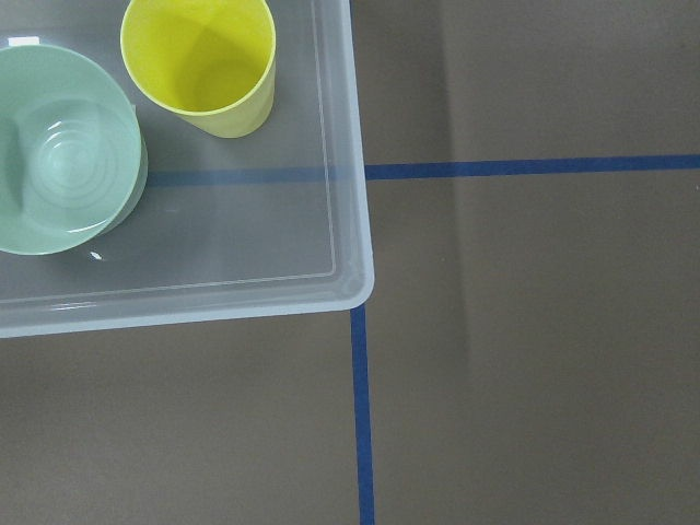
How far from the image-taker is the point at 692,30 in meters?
0.356

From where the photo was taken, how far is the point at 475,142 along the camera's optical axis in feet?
1.138

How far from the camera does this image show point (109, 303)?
13.06 inches

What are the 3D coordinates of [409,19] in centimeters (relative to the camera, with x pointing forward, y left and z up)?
(34.6, -4.0, 16.8)

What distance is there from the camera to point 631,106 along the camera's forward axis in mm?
353

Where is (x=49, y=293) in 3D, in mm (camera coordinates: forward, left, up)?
(331, 196, -18)

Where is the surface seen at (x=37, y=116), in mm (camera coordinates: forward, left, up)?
(332, 205, 98)

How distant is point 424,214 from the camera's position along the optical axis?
0.345m

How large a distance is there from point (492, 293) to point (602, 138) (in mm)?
132

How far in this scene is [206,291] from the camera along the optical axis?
0.336m

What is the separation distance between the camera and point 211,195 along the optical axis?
33.8 centimetres

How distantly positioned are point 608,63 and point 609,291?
15.8 centimetres

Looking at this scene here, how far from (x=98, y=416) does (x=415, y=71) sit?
31.0 cm

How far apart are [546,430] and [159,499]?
0.262 metres

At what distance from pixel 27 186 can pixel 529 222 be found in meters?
0.334

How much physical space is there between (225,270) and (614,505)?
309 mm

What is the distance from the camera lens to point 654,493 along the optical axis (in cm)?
34.9

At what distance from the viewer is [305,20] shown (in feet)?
1.126
